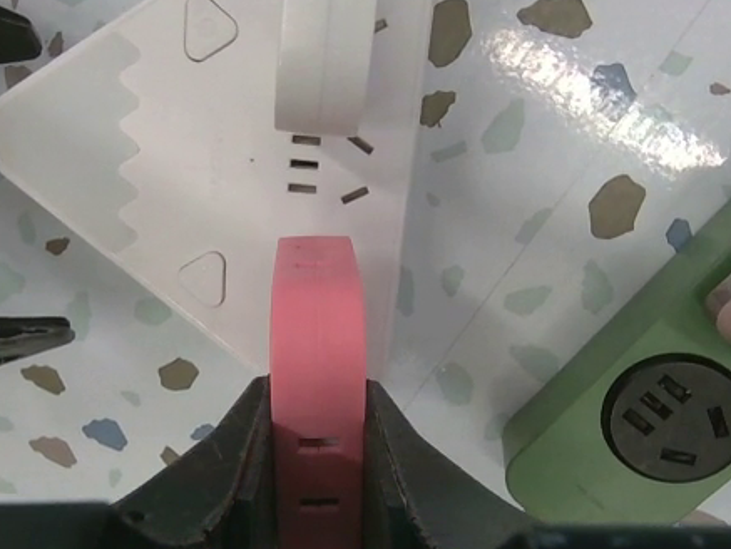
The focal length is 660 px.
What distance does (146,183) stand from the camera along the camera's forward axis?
0.176 meters

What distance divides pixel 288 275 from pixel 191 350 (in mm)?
122

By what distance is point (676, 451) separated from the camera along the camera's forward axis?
17.7 centimetres

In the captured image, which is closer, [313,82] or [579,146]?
[313,82]

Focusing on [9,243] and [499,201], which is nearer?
[499,201]

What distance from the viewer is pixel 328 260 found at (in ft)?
0.432

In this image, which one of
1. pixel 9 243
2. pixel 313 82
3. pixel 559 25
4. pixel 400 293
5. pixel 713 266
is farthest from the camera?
pixel 9 243

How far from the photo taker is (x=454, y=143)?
202mm

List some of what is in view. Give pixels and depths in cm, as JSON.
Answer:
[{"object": "green strip", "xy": [681, 390], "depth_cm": 17.4}]

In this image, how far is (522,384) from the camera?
0.701 ft

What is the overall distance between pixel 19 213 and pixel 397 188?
144mm

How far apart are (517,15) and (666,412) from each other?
0.116 m

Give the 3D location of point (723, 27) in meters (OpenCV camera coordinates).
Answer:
(0.095, -0.066, 0.184)

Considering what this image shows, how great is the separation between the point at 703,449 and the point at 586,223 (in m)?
0.070

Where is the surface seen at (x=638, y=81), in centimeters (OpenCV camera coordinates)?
(7.6, -5.3, 19.0)

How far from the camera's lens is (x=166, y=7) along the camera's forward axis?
166 mm

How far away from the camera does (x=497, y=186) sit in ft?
0.664

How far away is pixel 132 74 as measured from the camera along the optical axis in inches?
6.67
